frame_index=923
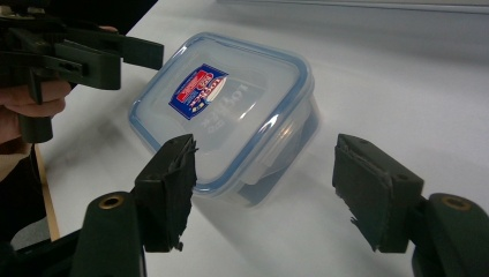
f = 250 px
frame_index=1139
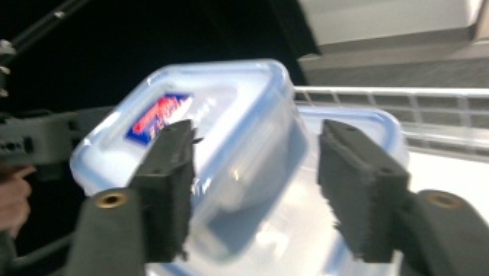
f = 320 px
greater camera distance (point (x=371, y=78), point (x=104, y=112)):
point (x=371, y=78)
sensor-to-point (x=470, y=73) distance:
131 centimetres
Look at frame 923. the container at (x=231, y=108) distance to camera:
14 centimetres
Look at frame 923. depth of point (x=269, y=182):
16 centimetres
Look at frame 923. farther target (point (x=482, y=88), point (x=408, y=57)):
point (x=408, y=57)
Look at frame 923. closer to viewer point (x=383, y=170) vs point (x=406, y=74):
point (x=383, y=170)
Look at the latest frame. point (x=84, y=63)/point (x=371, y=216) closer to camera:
point (x=371, y=216)
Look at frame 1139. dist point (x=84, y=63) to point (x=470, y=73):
150 centimetres
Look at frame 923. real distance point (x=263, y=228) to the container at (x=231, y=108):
7 centimetres
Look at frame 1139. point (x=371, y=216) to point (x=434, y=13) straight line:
171 centimetres
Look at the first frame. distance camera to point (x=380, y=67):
17 centimetres
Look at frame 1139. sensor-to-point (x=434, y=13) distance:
145 centimetres
